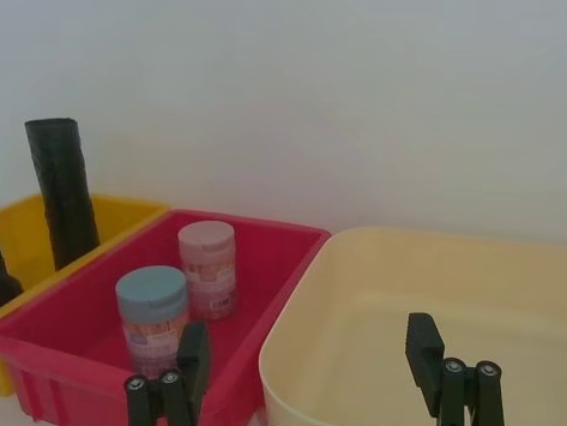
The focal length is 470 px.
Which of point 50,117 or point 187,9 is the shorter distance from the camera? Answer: point 187,9
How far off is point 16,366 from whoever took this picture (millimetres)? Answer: roughly 288 mm
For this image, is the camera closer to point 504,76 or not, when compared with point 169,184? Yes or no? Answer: yes
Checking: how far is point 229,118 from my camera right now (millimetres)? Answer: roughly 503 mm
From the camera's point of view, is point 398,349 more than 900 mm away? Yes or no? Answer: no
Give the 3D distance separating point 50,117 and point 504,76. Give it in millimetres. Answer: roughly 510 mm
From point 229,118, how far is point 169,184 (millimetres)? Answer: roughly 117 mm
